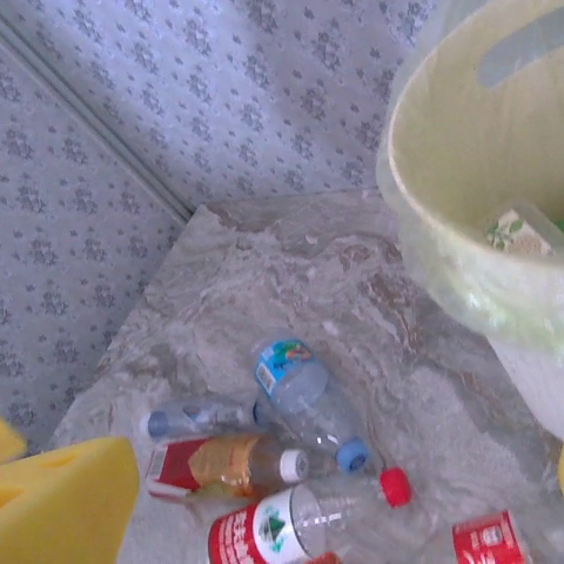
The separation between the fingertips and the blue-capped bottle at pixel (307, 396) measures 39.6 cm.
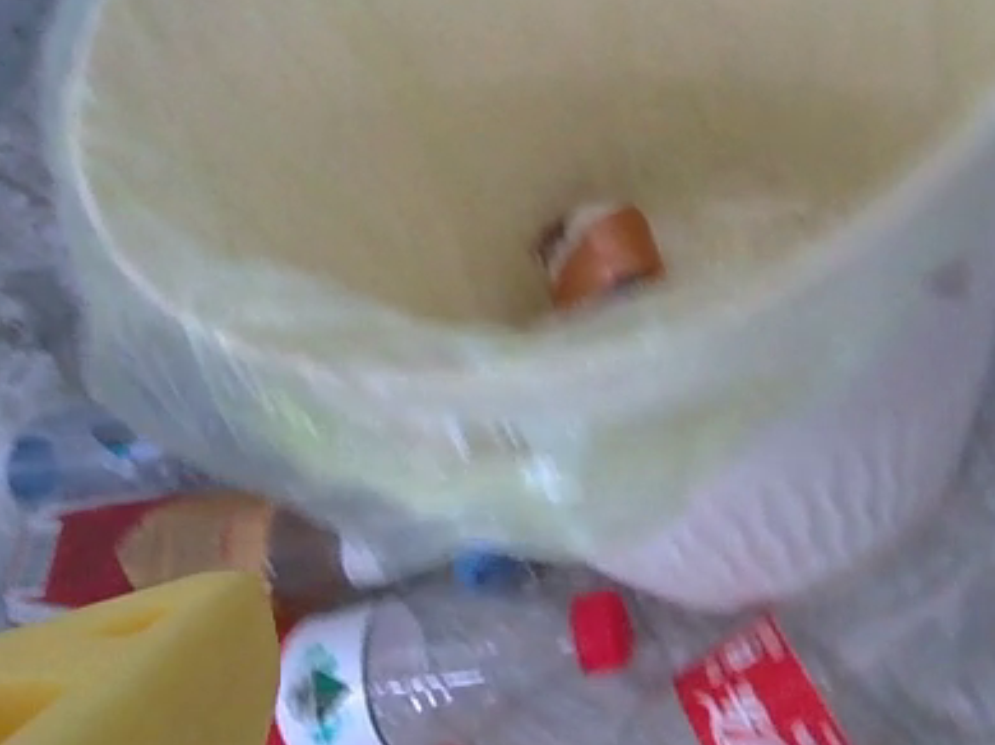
The separation between the fingertips and the bottle at pixel (391, 679) measures 35.1 cm.
